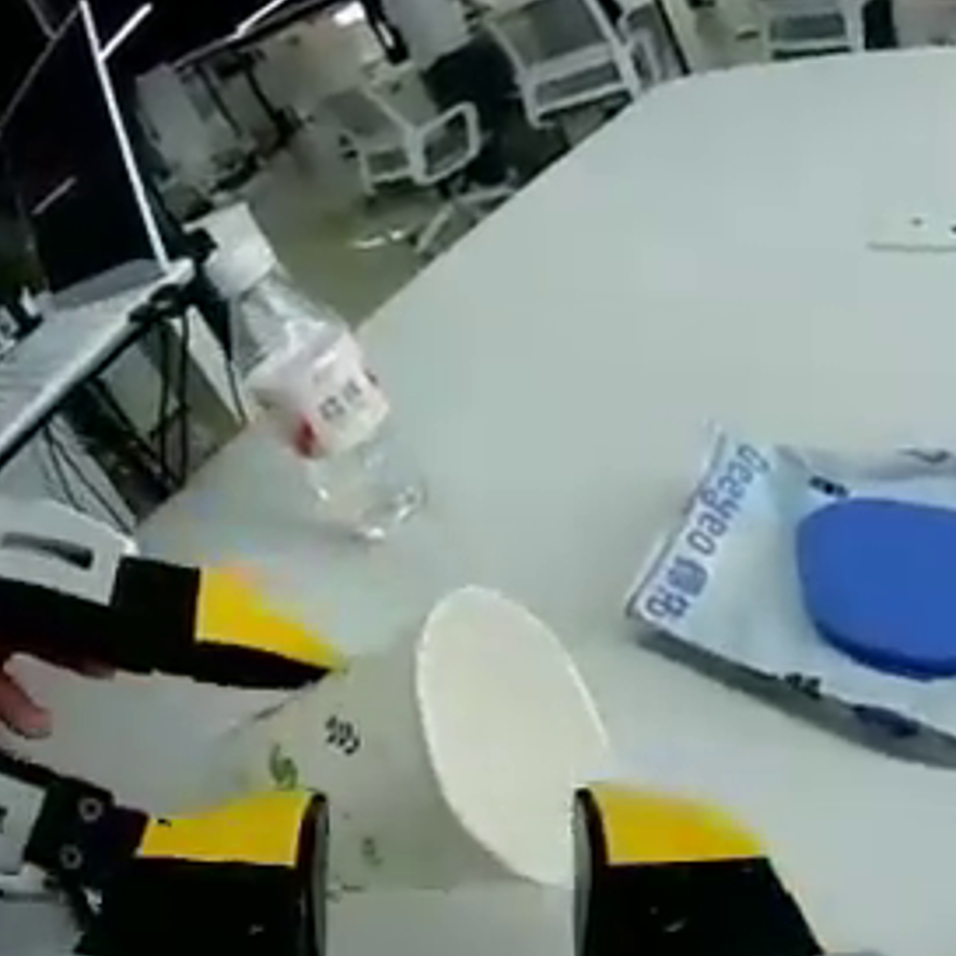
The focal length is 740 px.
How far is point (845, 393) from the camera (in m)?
0.321
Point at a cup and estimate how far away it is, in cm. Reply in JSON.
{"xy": [453, 744], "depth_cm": 12.8}
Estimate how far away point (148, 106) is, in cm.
481.5
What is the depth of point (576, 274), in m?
0.565
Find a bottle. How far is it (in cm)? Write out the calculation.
Position in the image: (299, 358)
Opposite edges: (266, 418), (360, 351)
Size in the image = √((360 − 266)² + (418 − 351)²) = 115 px
Physical size ≈ 5.7 cm
Depth = focal length × physical size / size in the image = 740 × 5.7 / 115 = 36.7 cm
